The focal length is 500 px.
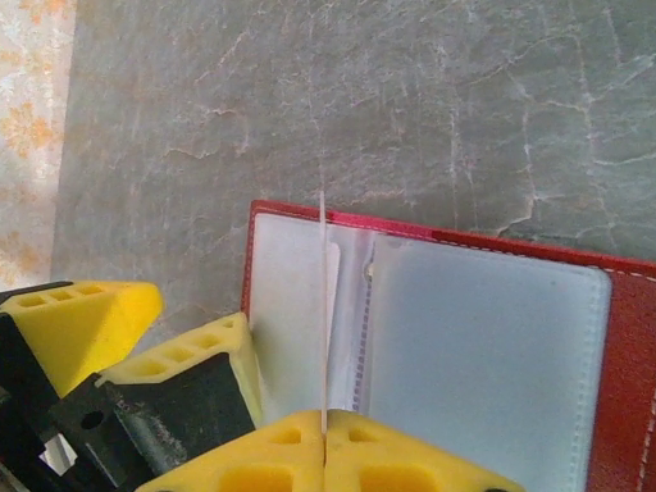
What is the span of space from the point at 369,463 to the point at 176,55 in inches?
11.12

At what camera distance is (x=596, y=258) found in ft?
0.341

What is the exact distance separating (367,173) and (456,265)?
48 mm

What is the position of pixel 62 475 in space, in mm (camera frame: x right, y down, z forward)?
(-74, 64, 138)

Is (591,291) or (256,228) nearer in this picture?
(591,291)

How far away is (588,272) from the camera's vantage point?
0.339ft

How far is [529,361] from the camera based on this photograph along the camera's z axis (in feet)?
0.369

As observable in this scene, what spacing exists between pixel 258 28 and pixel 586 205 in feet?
0.550

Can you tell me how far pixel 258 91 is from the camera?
0.714 ft

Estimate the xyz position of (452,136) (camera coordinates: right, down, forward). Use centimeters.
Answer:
(3.4, -3.0, 13.6)

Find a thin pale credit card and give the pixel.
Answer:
(328, 295)

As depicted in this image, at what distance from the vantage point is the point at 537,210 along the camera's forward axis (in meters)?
0.116

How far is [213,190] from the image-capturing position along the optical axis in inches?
9.69

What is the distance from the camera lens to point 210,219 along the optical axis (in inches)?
9.73

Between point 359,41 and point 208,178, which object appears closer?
point 359,41

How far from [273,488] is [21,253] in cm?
59.1

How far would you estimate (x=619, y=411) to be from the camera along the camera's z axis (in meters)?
0.098

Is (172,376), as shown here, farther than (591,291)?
Yes
